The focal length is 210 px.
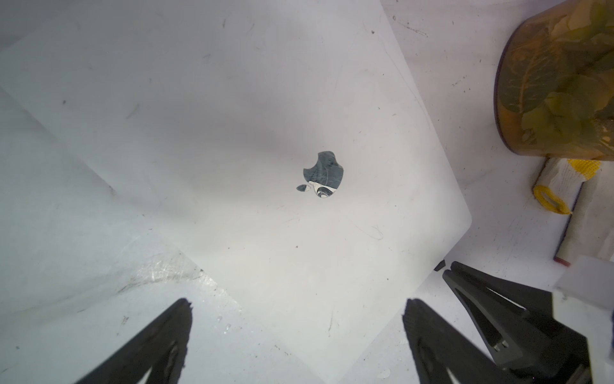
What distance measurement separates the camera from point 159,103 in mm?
130

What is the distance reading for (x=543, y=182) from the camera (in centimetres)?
26.9

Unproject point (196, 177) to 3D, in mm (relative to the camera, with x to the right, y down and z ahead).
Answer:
(-69, -7, 140)

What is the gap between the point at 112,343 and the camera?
143 millimetres

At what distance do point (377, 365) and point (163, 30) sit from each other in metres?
0.326

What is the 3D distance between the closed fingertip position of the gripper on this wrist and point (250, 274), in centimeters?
7.7

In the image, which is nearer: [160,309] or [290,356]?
[160,309]

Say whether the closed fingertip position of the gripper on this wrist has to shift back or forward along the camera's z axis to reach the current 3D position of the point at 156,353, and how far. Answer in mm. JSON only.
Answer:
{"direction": "back", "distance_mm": 23}

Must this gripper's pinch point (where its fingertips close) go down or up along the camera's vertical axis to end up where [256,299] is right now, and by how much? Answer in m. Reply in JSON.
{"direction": "down", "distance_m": 0.029}

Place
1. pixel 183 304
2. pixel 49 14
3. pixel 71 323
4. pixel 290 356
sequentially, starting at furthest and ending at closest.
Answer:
pixel 290 356 > pixel 71 323 > pixel 49 14 > pixel 183 304

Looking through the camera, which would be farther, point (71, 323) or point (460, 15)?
point (460, 15)

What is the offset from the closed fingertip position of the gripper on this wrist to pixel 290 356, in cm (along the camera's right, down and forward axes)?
(-1.0, 8.6, 9.2)

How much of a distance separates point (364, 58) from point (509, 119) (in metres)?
0.181

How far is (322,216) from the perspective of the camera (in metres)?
0.170

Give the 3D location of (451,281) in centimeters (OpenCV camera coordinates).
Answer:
(14.2, 8.2, 20.5)

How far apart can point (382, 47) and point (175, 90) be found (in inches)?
6.18

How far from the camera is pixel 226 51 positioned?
138 mm

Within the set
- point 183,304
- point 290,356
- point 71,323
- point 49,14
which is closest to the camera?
point 183,304

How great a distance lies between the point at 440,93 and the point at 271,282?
21.9 centimetres

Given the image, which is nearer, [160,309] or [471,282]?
[160,309]

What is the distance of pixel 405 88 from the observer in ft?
0.613

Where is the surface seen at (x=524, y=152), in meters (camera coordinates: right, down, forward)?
(0.253, -0.039, 0.245)

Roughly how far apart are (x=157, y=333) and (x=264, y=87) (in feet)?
0.443

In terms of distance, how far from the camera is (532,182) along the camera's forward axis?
0.914ft

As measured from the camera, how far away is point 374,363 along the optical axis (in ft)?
0.745

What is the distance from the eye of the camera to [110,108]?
12.3cm

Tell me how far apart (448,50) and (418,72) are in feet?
0.135
